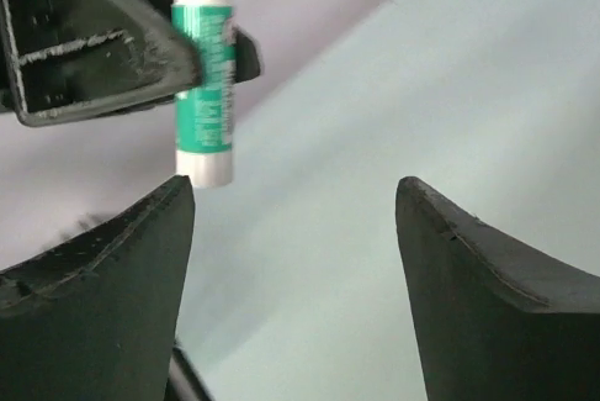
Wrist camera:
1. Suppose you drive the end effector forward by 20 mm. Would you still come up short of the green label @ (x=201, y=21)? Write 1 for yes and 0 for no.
1
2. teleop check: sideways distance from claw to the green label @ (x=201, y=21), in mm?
28 mm to the left.
